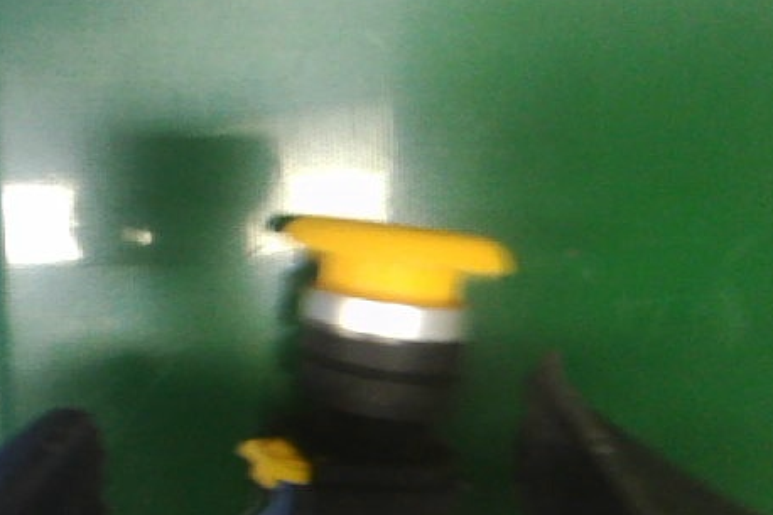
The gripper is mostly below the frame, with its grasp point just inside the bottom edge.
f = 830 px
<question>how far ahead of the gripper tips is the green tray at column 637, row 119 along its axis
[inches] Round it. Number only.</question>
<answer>2</answer>
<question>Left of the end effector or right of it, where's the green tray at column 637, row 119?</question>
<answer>right</answer>
